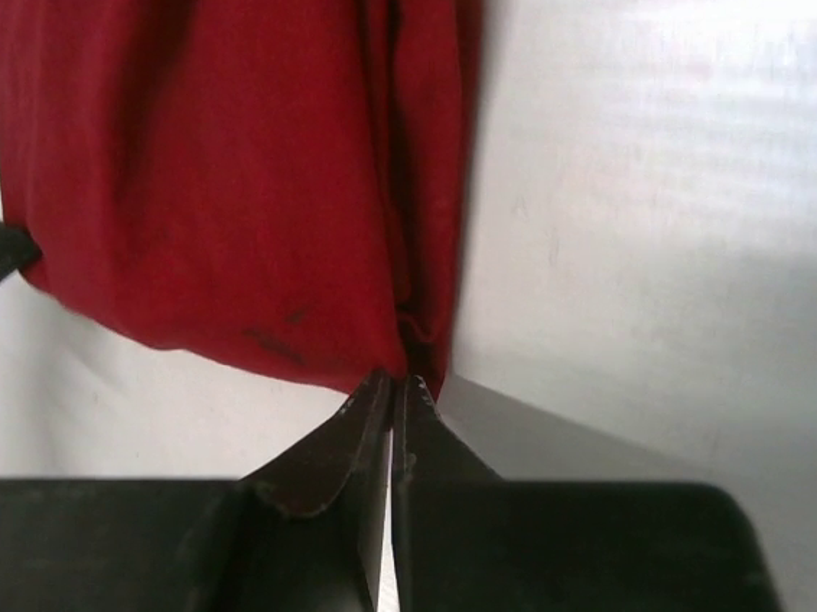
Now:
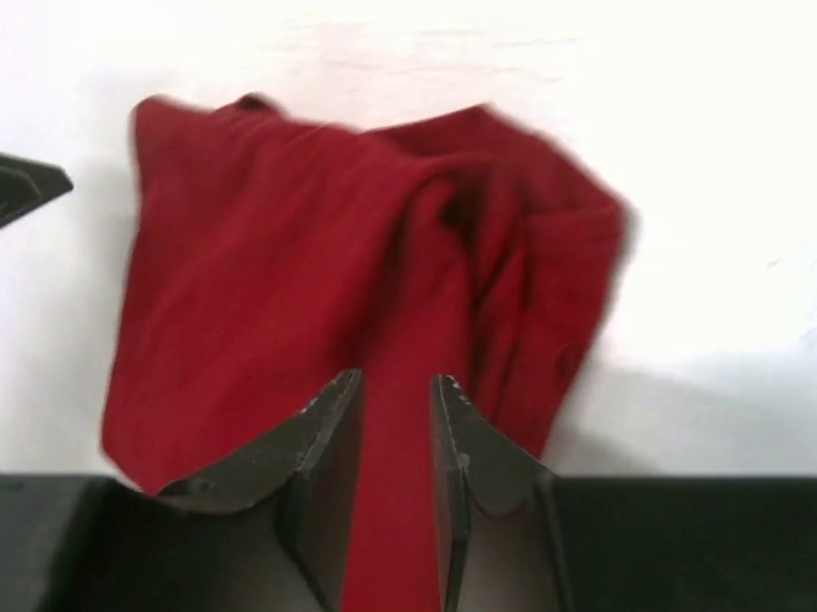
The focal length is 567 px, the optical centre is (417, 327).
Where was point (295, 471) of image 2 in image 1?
on the gripper
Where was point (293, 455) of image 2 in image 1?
on the gripper
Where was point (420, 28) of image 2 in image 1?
hidden
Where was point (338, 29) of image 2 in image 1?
hidden
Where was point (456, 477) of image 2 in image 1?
on the gripper
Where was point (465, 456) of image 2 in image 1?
on the gripper
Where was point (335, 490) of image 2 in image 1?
on the gripper
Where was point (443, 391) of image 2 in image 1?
on the gripper
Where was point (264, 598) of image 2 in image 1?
on the gripper
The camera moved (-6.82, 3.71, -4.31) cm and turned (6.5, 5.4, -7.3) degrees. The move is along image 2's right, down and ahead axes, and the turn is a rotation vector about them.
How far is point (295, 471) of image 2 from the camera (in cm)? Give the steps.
In image 1: it moves with the camera, so can't triangulate
Depth ≈ 8.4 cm
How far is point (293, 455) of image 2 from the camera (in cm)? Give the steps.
In image 1: it moves with the camera, so can't triangulate
Depth ≈ 9.1 cm
